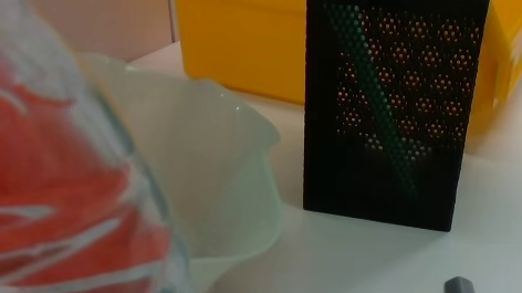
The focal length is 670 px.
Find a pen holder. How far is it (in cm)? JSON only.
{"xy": [396, 32], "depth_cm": 27.0}
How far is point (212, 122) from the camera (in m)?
0.297
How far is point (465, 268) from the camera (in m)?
0.293
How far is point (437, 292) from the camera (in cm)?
27.8
